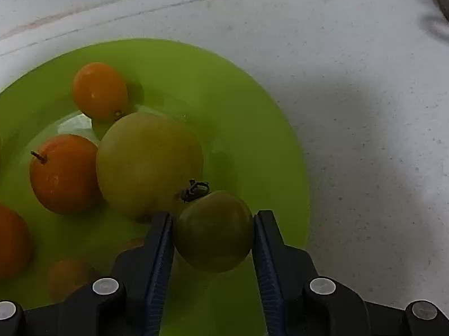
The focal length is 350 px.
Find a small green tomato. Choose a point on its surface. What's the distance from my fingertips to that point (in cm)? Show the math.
Where the fingertips would meet: pixel (215, 222), depth ≈ 12.9 cm
Small green tomato: pixel (214, 230), depth ≈ 10.7 cm
Forward = object depth - fingertip depth = 10.7 - 12.9 = -2.2 cm
Right of the fingertips ≈ -0.1 cm
Down from the fingertips ≈ -0.4 cm
Straight-line distance = √(forward² + right² + down²) = √((-2.2)² + (-0.1)² + (-0.4)²) = 2.2 cm
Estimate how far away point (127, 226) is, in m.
0.166
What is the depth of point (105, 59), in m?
0.221
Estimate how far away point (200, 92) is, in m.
0.199
